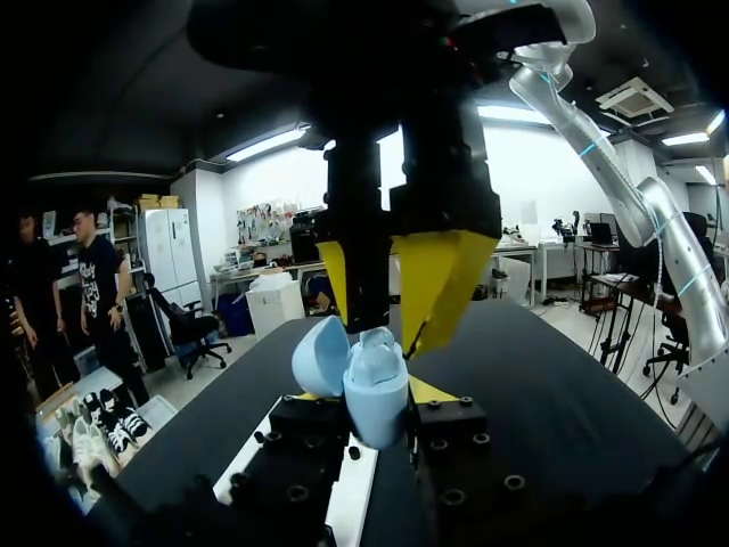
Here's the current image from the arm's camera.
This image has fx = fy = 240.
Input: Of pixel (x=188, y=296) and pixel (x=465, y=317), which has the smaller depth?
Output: pixel (x=465, y=317)
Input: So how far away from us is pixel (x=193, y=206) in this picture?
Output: 2.62 m
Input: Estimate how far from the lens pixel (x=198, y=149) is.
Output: 2.43 m
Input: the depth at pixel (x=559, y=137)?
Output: 2.35 m
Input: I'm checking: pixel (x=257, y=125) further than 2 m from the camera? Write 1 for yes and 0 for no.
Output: 1
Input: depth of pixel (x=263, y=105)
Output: 2.28 m
